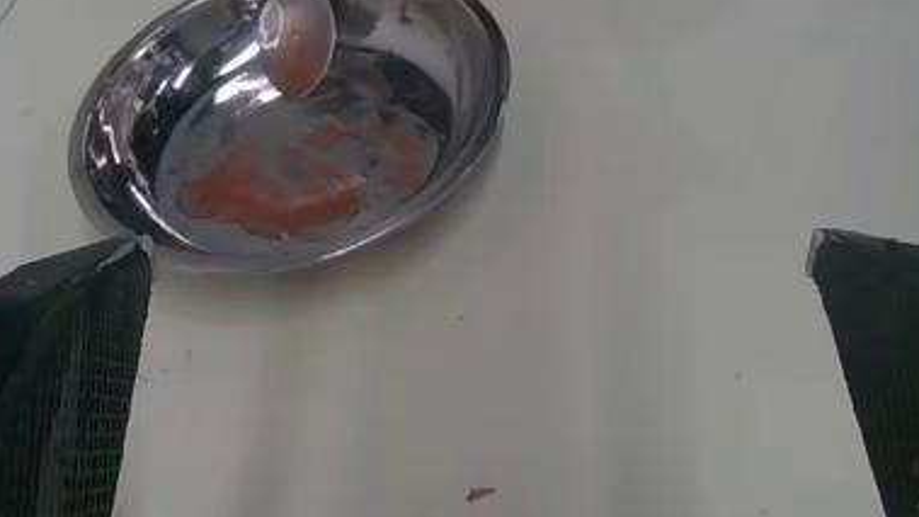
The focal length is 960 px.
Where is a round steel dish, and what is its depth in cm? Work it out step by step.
Position in the image: (418, 71)
Edges: (70, 172), (508, 63)
Span in the image = √((508 - 70)² + (172 - 63)²) = 451 px
True span ≈ 13.9 cm
Distance = focal length × true span / span in the image = 960 × 13.9 / 451 = 29.6 cm
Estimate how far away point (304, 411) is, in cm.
25.0
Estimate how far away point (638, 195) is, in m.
0.277
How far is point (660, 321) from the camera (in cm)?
24.7
